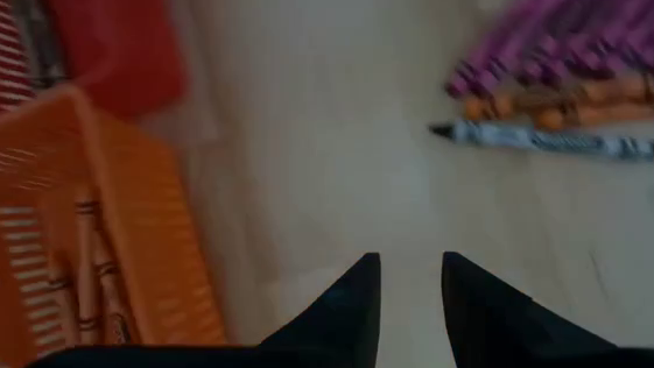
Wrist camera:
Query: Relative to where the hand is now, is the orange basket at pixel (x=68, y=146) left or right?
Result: I'm going with left.
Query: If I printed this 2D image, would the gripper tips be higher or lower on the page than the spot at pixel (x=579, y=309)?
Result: In the 2D image, the gripper tips appear higher than the spot at pixel (x=579, y=309).
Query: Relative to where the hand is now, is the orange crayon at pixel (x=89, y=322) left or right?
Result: I'm going with left.
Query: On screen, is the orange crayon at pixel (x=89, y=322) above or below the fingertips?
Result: The orange crayon at pixel (x=89, y=322) appears below the fingertips in the camera image.
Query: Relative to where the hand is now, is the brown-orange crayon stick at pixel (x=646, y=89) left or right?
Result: I'm going with right.
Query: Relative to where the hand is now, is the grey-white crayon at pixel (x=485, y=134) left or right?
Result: I'm going with right.
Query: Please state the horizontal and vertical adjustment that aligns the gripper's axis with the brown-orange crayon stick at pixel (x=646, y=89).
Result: Go 10cm to the right and 4cm up.
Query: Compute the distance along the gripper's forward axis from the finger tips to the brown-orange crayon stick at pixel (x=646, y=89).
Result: Estimated 6cm.
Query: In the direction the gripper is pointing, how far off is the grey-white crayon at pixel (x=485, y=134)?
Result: 7cm from the fingertips.
